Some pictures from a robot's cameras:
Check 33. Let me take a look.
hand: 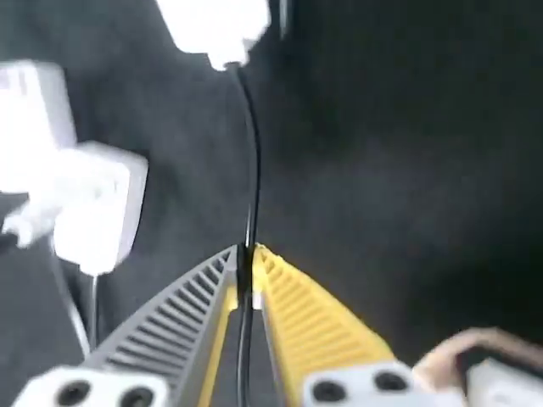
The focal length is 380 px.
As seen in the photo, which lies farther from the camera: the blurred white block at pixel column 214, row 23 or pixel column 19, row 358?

Probably pixel column 19, row 358.

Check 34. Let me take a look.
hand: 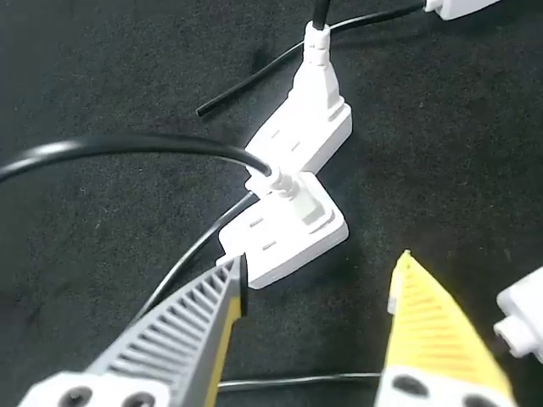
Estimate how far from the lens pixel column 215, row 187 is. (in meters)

Roughly 0.193 metres.

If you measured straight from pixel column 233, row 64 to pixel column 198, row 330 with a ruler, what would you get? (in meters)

Straight line: 0.166 metres.

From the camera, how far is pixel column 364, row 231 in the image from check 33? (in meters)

I'd say 0.170 metres.

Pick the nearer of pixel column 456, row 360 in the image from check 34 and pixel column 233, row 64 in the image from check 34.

Pretty sure it's pixel column 456, row 360 in the image from check 34.

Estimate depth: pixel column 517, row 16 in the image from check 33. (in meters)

About 0.142 metres from the camera.

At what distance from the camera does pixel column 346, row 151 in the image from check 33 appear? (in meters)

Estimated at 0.161 metres.

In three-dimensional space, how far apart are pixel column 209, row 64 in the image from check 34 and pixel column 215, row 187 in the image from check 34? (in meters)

~0.078 metres

